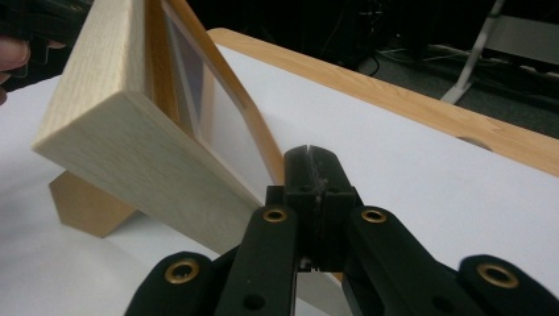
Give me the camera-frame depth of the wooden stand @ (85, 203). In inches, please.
9.2 in

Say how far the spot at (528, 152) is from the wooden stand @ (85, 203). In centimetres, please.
46.3 cm

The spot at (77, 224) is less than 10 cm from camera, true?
No

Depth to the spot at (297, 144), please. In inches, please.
12.7 in

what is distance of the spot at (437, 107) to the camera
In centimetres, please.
40.2 cm

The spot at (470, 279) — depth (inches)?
2.1 in

